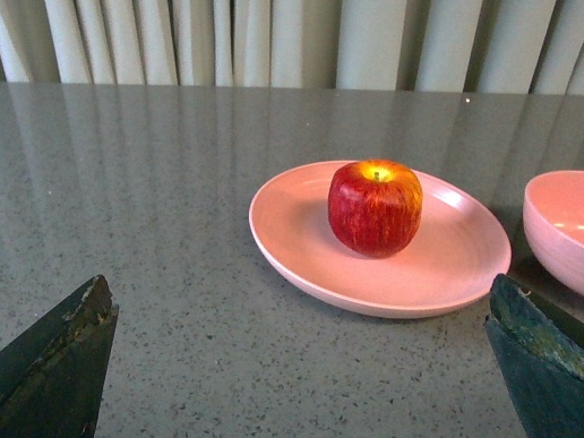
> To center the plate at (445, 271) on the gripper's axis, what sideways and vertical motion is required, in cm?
13.5 centimetres to the right, then 15.2 centimetres down
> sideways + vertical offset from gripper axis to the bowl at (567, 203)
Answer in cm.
25.0 centimetres to the right, then 12.6 centimetres down
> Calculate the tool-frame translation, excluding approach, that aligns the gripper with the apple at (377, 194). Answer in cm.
7.8 centimetres to the right, then 9.1 centimetres down
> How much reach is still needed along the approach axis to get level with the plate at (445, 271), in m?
0.180 metres
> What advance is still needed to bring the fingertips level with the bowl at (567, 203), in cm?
23.3 centimetres
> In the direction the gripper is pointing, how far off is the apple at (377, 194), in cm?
19.0 centimetres
